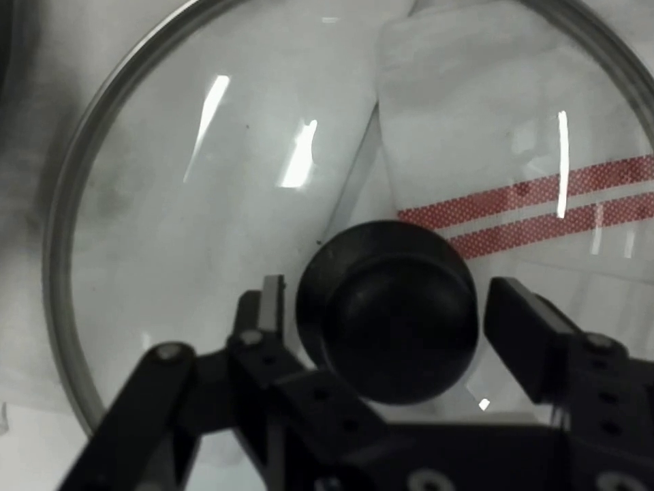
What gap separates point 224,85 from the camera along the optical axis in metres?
0.185

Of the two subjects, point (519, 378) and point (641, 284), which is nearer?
point (519, 378)

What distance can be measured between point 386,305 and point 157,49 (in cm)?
12.4

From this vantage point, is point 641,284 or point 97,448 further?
point 641,284

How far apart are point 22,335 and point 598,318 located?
0.231 metres

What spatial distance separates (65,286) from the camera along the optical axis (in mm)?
190

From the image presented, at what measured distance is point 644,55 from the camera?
0.195m

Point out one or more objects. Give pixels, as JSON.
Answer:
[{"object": "glass lid", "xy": [183, 225]}]

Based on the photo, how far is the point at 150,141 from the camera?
7.30 inches

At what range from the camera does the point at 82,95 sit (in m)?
0.181

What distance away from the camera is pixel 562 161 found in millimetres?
200

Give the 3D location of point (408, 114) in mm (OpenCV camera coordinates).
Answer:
(30, -49, 192)

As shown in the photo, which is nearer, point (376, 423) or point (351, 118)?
point (376, 423)

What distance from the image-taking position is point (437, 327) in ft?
0.486

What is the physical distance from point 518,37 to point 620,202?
7.6 cm

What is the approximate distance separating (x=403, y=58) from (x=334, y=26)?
2.8 centimetres

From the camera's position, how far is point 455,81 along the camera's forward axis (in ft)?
0.627

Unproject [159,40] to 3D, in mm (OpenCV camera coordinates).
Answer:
(-61, -75, 179)
